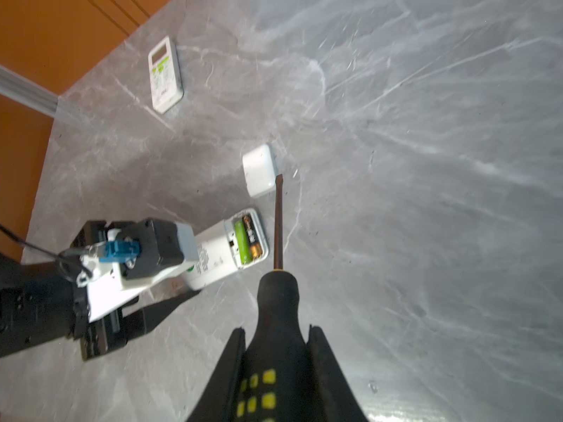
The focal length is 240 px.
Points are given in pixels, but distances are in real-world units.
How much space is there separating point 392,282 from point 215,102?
311mm

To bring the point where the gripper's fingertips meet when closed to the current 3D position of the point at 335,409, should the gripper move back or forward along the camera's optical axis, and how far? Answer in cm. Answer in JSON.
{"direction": "back", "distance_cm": 3.6}

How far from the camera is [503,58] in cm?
19.1

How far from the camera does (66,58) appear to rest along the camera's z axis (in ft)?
1.84

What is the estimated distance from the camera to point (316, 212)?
23.4cm

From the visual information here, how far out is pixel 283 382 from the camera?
0.07 m

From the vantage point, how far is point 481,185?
0.18 metres

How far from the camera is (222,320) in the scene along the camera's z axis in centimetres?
25.6

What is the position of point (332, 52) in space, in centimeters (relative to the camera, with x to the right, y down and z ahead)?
(5.8, -16.9, 26.7)

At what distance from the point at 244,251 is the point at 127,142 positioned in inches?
13.55

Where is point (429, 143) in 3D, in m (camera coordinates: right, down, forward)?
(0.125, -0.054, 0.202)

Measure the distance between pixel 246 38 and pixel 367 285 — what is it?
349mm

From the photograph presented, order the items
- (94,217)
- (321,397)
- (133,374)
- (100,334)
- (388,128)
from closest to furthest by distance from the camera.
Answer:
1. (321,397)
2. (100,334)
3. (388,128)
4. (133,374)
5. (94,217)

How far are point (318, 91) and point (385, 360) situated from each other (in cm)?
24.8

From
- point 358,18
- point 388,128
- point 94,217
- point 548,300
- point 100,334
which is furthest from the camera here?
point 94,217

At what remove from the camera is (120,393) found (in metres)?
0.30

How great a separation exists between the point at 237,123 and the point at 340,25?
0.16 m

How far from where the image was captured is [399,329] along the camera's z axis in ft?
0.61

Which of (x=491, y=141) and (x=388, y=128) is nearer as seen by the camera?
(x=491, y=141)

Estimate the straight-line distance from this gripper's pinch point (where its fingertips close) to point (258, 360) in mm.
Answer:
23

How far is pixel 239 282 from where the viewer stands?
0.26 m

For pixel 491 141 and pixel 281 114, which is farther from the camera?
pixel 281 114

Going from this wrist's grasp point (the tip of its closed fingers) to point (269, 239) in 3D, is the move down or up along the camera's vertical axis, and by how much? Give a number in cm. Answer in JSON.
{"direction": "up", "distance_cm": 2.0}

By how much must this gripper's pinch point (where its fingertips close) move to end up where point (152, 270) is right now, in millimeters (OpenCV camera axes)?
(-77, -14, 51)

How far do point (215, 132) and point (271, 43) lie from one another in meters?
0.14

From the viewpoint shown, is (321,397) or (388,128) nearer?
(321,397)

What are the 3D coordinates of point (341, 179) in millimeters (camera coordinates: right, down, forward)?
(58, -29, 230)
